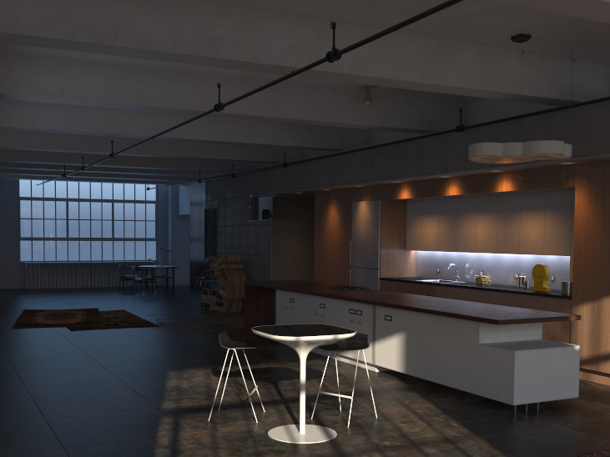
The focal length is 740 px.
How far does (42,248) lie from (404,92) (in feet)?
55.3

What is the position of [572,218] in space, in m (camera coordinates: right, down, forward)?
(3.64, -0.14, 10.15)

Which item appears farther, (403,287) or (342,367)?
(403,287)

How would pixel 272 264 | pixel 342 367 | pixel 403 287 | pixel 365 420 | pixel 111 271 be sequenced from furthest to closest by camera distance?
1. pixel 111 271
2. pixel 272 264
3. pixel 403 287
4. pixel 342 367
5. pixel 365 420

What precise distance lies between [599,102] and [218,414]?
215 inches

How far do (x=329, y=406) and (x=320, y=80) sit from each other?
4.89 m

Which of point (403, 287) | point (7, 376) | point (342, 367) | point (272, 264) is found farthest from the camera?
point (272, 264)

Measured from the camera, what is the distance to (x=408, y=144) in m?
11.8

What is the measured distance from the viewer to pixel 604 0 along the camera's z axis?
5.41 m

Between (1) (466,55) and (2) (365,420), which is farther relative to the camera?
(1) (466,55)

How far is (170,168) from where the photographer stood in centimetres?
1884

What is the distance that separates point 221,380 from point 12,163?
1222cm

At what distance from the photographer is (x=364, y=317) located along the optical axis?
984 centimetres

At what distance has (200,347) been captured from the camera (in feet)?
38.3

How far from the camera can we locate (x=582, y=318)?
9.23 m

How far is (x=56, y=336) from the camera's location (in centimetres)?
1275

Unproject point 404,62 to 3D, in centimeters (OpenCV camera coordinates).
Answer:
(106, -177, 811)

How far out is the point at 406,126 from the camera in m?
11.6

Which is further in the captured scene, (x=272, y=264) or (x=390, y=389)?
(x=272, y=264)

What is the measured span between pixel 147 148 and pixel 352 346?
379 inches

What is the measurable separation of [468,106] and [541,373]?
5817mm

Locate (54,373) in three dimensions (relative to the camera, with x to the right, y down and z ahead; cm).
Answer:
(-322, 186, 934)

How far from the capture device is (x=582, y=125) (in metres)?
8.73
